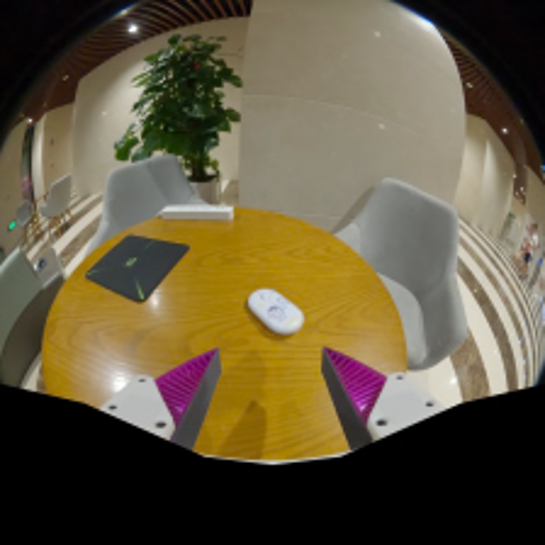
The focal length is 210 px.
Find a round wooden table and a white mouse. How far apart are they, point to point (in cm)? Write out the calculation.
Round wooden table: at (147, 329), depth ≈ 30.7 cm
White mouse: at (276, 310), depth ≈ 33.7 cm
Offset across the image ≈ 22.2 cm
Depth offset = 33.7 - 30.7 = 3.0 cm
Total distance = sqrt(offset across the image^2 + depth offset^2) = sqrt(22.2^2 + 3.0^2) = 22.4 cm
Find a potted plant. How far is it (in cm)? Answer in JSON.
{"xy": [183, 110], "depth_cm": 102.1}
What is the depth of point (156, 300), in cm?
36.0
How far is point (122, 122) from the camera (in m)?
2.56
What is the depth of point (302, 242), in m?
0.55
